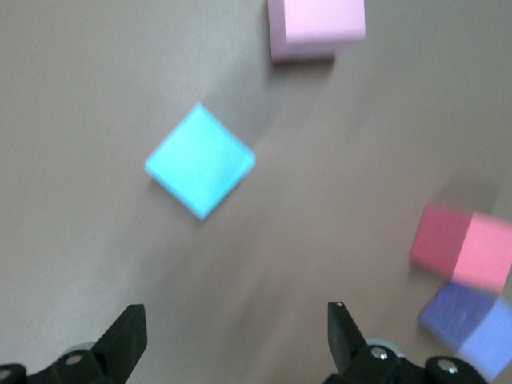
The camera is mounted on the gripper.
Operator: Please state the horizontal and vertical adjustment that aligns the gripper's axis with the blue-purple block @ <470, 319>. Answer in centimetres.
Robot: right: 22 and down: 8
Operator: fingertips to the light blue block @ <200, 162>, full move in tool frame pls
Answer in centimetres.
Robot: left: 3, up: 7 and forward: 7
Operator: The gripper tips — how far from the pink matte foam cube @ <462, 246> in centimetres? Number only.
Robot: 23
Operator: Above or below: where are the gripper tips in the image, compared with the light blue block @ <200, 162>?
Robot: below
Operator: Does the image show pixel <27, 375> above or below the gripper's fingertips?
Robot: below
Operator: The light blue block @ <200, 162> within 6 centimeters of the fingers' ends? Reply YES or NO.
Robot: NO
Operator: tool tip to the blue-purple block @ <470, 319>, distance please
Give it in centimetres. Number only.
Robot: 27
